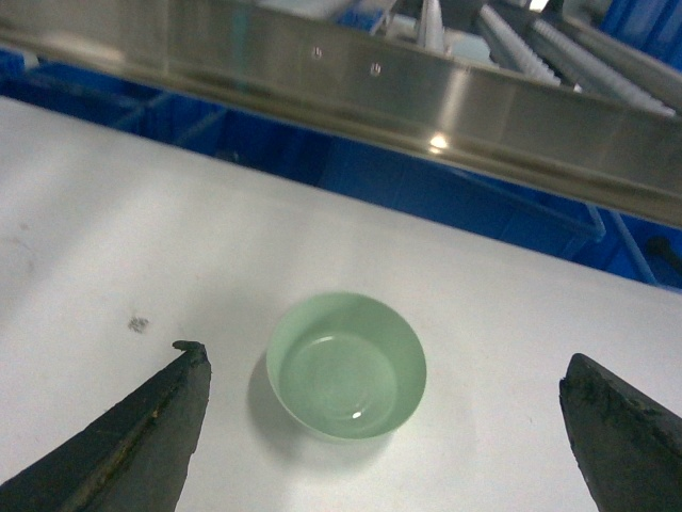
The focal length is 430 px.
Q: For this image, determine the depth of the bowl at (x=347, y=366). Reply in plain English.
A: Roughly 35.6 centimeters.
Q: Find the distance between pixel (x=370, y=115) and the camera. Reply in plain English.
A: Looks like 41.9 centimeters.
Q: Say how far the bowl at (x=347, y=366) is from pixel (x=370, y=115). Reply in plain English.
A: It comes to 24.1 centimeters.
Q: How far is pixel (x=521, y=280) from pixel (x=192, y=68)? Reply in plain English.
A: Just about 40.9 centimeters.
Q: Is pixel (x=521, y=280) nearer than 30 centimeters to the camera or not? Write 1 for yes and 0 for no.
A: 0
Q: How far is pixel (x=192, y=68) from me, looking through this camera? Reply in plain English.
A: The camera is 41.9 centimeters from pixel (x=192, y=68).
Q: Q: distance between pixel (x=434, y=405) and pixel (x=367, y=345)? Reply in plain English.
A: That's roughly 7.4 centimeters.
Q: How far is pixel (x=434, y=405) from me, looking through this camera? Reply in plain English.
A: I'd estimate 34.6 centimeters.
